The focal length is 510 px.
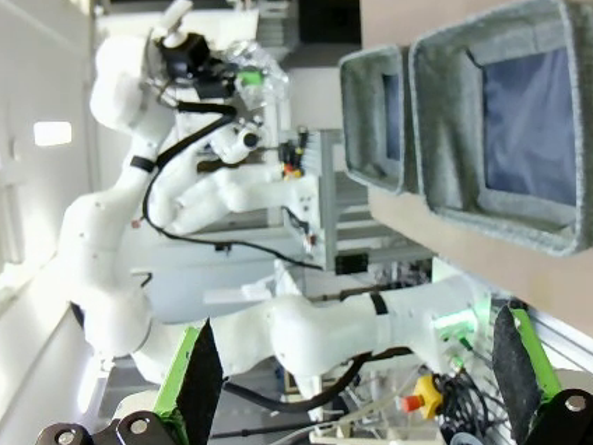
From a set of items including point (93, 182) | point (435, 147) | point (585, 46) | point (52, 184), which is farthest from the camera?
point (93, 182)

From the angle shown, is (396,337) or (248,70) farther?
(396,337)

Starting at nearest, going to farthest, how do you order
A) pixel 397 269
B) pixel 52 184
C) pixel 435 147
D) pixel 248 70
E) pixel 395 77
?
pixel 435 147, pixel 248 70, pixel 395 77, pixel 397 269, pixel 52 184

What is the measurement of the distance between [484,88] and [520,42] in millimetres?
99

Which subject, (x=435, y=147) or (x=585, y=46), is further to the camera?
(x=435, y=147)

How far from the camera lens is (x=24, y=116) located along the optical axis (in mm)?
3412

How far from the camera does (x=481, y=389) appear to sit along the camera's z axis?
905 mm

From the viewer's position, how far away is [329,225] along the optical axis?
88.30 inches

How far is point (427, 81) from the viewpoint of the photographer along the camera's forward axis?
1.998 ft

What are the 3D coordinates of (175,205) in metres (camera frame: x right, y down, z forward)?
(-0.519, -0.072, 2.156)

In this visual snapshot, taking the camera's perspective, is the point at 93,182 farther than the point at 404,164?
Yes

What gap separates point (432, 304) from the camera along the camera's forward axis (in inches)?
37.49

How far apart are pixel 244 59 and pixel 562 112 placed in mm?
504

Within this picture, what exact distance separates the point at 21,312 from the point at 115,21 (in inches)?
156.22

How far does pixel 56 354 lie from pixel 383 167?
350.6 centimetres

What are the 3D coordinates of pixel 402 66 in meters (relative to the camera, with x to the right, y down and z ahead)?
(0.145, -0.215, 0.676)

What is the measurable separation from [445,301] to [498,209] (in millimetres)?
412

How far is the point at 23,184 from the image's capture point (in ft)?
10.901

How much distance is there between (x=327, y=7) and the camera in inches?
90.66

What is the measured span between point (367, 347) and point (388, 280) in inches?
67.59

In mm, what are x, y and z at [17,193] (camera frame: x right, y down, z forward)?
(-1931, -176, 3182)

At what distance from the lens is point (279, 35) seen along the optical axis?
107.30 inches

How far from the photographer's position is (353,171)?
97.3cm
